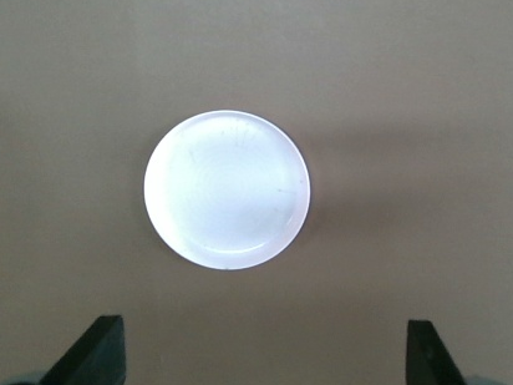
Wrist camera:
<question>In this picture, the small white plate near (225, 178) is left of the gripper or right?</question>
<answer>Left</answer>
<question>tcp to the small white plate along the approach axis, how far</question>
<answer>39.3 cm</answer>
